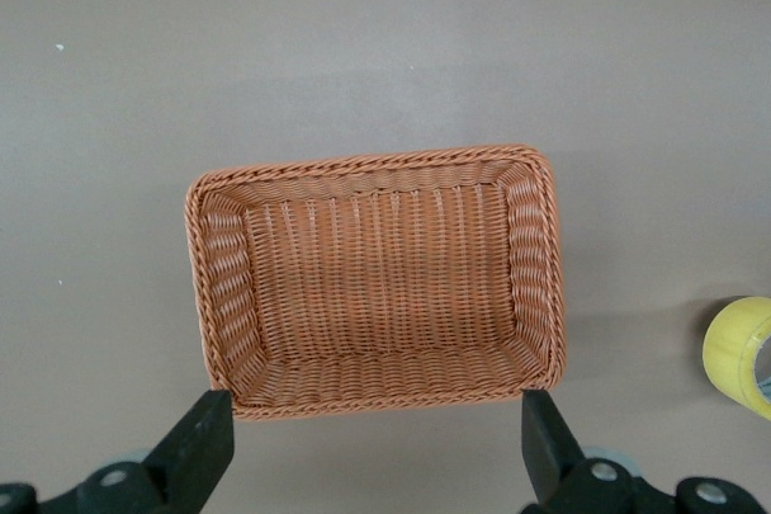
Along the gripper's forward direction, how far do the fingertips have left to the brown basket at (387, 279)? [centimetres] No need to be exact.
35 cm
